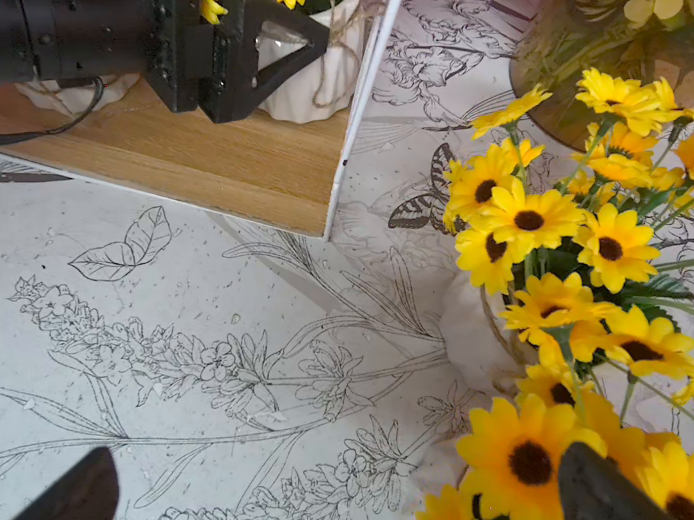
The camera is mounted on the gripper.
Between the spot at (602, 205) and the spot at (575, 347), which is further from where the shot was taken?
Answer: The spot at (602, 205) is farther.
Tell me the distance from the camera to the spot at (223, 94).
Answer: Around 226 mm.
Is it more than 100 mm from the camera to the spot at (514, 259)?
Answer: Yes.
